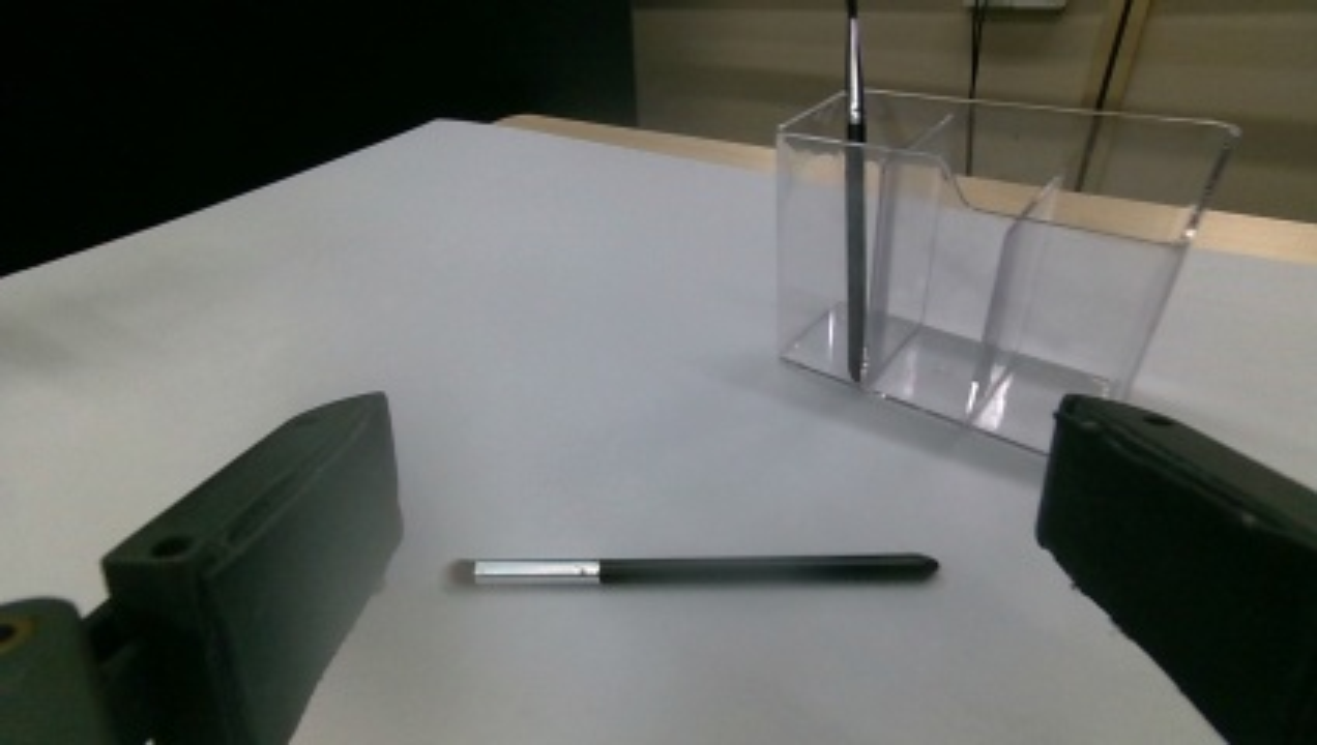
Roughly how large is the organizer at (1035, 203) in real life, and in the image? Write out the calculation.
Physical span ≈ 12.3 cm
Opposite edges: (782, 254), (1169, 290)
Apparent span = √((1169 - 782)² + (290 - 254)²) = 389 px
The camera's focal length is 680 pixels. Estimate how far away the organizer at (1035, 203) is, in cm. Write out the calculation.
Distance = focal length · physical span / apparent span = 680 · 12.3 / 389 = 21.5 cm
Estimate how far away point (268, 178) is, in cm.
86.4
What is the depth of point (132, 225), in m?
0.759
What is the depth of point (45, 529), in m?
0.257
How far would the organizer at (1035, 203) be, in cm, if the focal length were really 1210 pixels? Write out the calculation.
Distance = focal length · physical span / apparent span = 1210 · 12.3 / 389 = 38.3 cm
